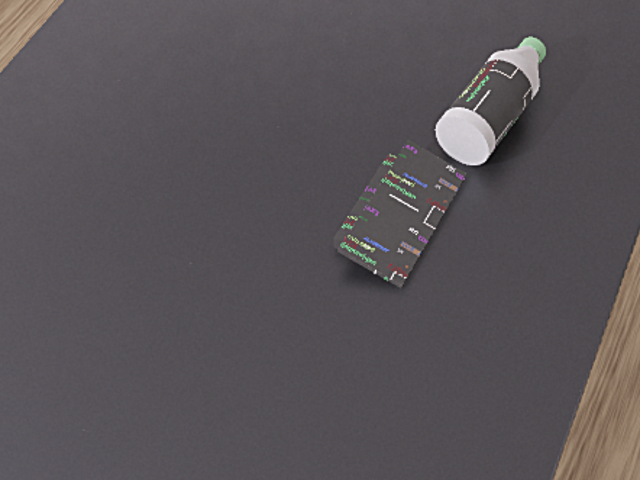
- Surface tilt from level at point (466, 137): 90 deg
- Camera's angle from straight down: 39 deg
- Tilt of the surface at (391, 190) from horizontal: 18 deg
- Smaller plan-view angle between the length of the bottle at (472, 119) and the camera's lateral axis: 56 deg
